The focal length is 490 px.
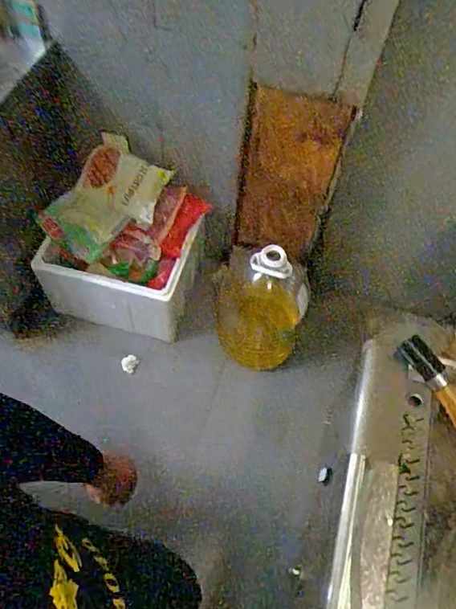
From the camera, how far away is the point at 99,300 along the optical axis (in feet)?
5.207

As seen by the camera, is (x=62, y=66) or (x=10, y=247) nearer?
(x=62, y=66)

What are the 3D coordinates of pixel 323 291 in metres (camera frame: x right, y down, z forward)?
(0.300, -0.042, 1.534)

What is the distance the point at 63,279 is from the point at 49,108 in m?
0.523

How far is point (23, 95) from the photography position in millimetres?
1250

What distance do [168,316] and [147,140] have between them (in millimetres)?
556

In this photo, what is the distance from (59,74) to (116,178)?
0.375m

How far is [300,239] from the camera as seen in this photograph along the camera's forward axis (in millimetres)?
1448

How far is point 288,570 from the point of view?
95.1 centimetres

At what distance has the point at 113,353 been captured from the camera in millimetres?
1682

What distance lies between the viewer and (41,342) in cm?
170.0

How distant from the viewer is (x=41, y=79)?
1.203 meters

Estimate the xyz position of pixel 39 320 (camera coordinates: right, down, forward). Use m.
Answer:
(-0.646, 0.056, 1.671)

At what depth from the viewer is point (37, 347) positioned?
1699 millimetres

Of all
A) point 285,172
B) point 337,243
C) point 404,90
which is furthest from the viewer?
point 337,243

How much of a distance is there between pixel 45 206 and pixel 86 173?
0.163m

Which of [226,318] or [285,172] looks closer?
[285,172]

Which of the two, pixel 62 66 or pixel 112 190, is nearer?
pixel 62 66

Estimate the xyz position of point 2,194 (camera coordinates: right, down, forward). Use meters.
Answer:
(-0.699, -0.340, 1.510)

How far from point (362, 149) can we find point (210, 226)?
1.721 ft

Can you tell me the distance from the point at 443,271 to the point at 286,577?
0.969 meters

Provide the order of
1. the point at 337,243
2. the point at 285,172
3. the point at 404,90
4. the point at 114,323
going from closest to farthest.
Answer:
the point at 404,90, the point at 285,172, the point at 337,243, the point at 114,323

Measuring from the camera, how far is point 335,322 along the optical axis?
1.602 m
